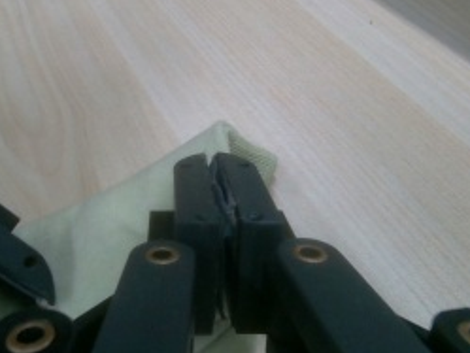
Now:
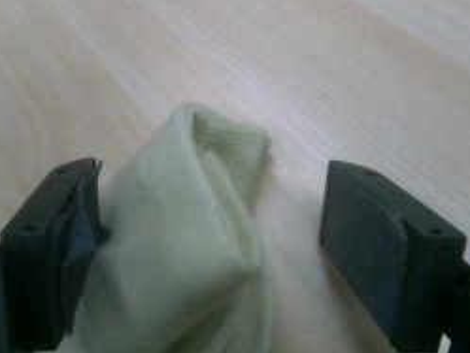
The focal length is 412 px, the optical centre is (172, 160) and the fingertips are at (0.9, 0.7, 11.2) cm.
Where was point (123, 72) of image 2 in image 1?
[152, 83]
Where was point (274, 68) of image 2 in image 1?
[290, 106]
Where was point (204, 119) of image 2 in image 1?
[233, 138]
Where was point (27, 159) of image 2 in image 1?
[48, 144]
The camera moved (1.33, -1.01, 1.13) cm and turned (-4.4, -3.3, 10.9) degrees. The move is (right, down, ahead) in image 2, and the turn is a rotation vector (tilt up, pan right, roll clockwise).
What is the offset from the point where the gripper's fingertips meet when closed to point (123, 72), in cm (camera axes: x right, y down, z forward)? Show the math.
In image 1: (152, 83)
Lens distortion: small
Corrected for the turn = (152, 83) rotated by (4.4, 3.3, -10.9) degrees = (158, 53)
Disparity in x = 158 - 123 = 35 px
Pixels from centre = 158 - 172 = -14 px
Depth = (focal length · move right - pixels from centre · move ahead) / disparity = (412 · 1.33 - (-14) · 1.13) / 35 = (547.96 - (-15.82)) / 35 = 563.78 / 35 = 16.1 cm
Right of the camera = (x - centre x) · depth / focal length = (123 - 172) · 16.1 / 412 = -1.9 cm
Down from the camera = (y - centre y) · depth / focal length = (72 - 160) · 16.1 / 412 = -3.4 cm
Offset = (right, down, depth) - fingertips = (-1.9, -3.4, 16.1) - (0.9, 0.7, 11.2) = (-2.8, -4.1, 4.9) cm
Between the fingers? no
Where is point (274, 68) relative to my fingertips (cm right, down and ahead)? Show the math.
In image 1: (290, 106)
Lens distortion: small
Corrected for the turn = (290, 106) rotated by (4.4, 3.3, -10.9) degrees = (302, 48)
Disparity in x = 302 - 274 = 28 px
Pixels from centre = 302 - 172 = 130 px
Depth = (focal length · move right - pixels from centre · move ahead) / disparity = (412 · 1.33 - 130 · 1.13) / 28 = (547.96 - 146.9) / 28 = 401.06 / 28 = 14.3 cm
Right of the camera = (x - centre x) · depth / focal length = (274 - 172) · 14.3 / 412 = 3.5 cm
Down from the camera = (y - centre y) · depth / focal length = (68 - 160) · 14.3 / 412 = -3.2 cm
Offset = (right, down, depth) - fingertips = (3.5, -3.2, 14.3) - (0.9, 0.7, 11.2) = (2.6, -3.9, 3.1) cm
Between the fingers? no
